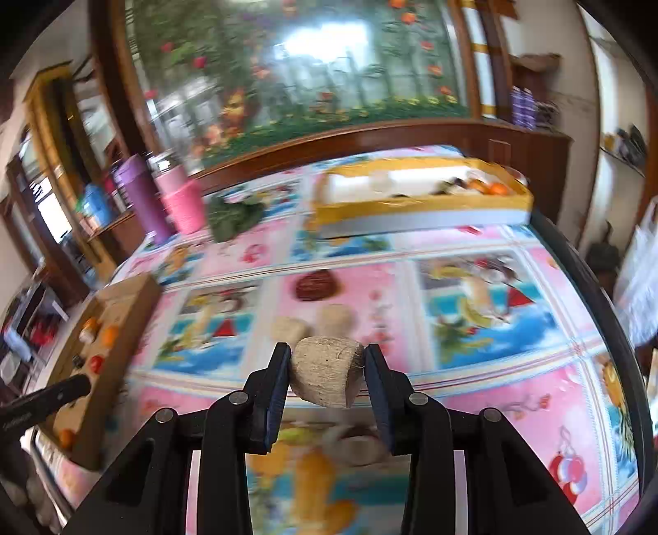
### What is the depth value of the yellow-rimmed tray at pixel (420, 204)?
26.3 cm.

### Estimate how far from the lens the spot at pixel (256, 410) is.
7.3 cm.

### What's the camera's distance to the dark red date at pixel (315, 284)?
24.5 cm.

### Depth ordering question: the spot at pixel (318, 321) in front of the spot at pixel (405, 229) relative to the camera? Answer yes or no.
Yes.

### Give the 3D distance separating the dark red date at pixel (315, 284) and the yellow-rimmed tray at pixel (420, 204).
15.0 cm.

### please estimate depth for the spot at pixel (235, 137)
115.1 cm.

### Range to the spot at pixel (315, 251)?
31.0 cm.

